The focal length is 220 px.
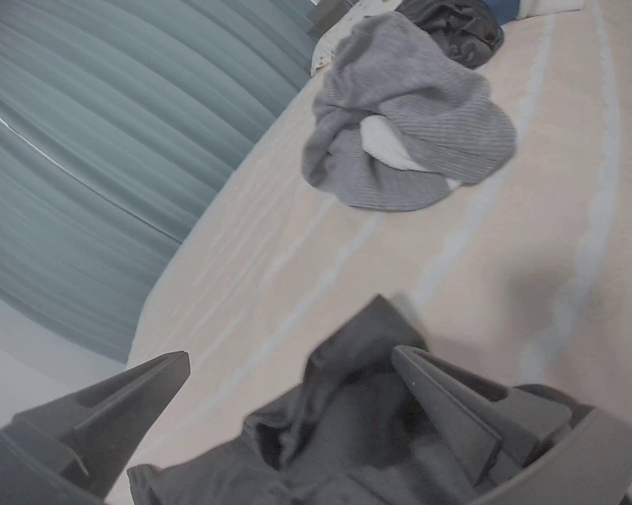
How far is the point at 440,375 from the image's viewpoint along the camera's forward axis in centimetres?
7.2

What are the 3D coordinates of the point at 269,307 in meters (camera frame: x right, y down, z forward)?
(-0.049, 0.060, 0.233)

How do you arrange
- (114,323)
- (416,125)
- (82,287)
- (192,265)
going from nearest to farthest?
(416,125), (192,265), (82,287), (114,323)

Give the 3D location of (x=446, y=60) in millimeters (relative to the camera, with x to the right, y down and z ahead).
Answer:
(98, -132, 116)

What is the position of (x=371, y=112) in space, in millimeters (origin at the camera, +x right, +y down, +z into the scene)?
(57, -133, 192)

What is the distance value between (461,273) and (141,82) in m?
1.49

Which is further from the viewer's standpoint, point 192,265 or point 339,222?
point 192,265

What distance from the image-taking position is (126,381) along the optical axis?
0.162ft

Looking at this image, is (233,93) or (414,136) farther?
(233,93)

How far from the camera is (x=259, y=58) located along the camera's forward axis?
0.96m

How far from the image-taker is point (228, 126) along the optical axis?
1081mm

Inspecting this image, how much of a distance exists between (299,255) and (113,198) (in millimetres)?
1436

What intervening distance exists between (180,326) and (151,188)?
109.0 cm

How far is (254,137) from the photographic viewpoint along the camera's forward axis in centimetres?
117.0

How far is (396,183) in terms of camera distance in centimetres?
17.3

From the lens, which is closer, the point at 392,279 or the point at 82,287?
the point at 392,279

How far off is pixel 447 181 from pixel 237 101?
1.29 m

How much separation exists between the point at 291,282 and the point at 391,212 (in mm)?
118

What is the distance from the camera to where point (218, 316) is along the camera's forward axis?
11.98 inches

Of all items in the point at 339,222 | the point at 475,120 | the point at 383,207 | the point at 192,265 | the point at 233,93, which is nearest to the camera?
the point at 475,120

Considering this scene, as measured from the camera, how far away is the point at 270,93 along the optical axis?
42.60 inches

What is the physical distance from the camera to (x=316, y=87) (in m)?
0.66

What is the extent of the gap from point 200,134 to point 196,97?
212 millimetres
